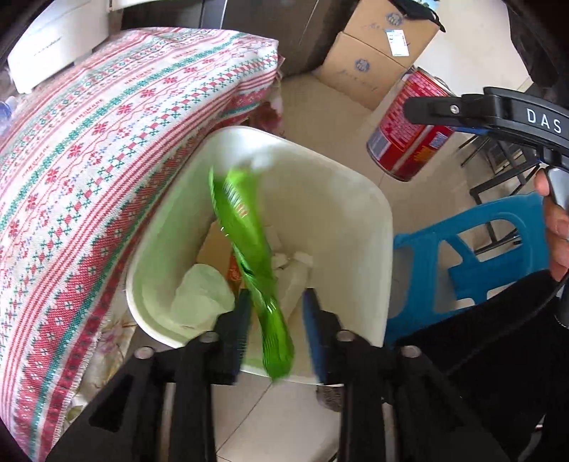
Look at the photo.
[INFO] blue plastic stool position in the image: (462, 256)
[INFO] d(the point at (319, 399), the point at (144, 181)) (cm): 48.6
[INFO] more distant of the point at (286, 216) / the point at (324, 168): point at (286, 216)
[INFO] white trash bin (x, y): (356, 227)
